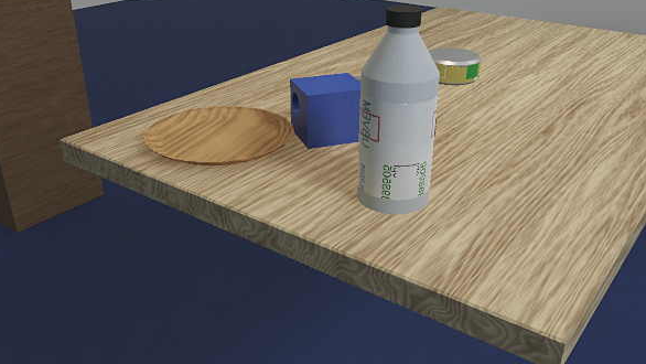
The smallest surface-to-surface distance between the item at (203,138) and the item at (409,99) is 10.9 centimeters.
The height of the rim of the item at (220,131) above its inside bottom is 1.1 centimeters.
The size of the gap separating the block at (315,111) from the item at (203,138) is 0.5 centimeters.
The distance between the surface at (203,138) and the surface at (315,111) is 13.8 centimeters.
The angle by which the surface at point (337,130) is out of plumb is 0 degrees.
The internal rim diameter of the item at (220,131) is 16.3 centimeters.
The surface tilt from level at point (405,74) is 59 degrees.
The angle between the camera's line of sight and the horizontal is 27 degrees.
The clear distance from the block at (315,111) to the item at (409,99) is 10.2 centimeters.
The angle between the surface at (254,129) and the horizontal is 0 degrees.
